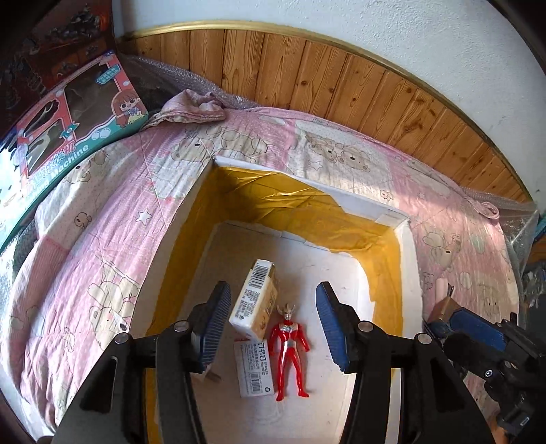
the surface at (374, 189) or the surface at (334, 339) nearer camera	The surface at (334, 339).
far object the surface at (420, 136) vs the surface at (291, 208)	The surface at (420, 136).
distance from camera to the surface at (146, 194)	11.8 inches.
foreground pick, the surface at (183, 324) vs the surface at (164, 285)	The surface at (183, 324).
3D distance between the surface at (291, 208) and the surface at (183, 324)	7.1 inches.
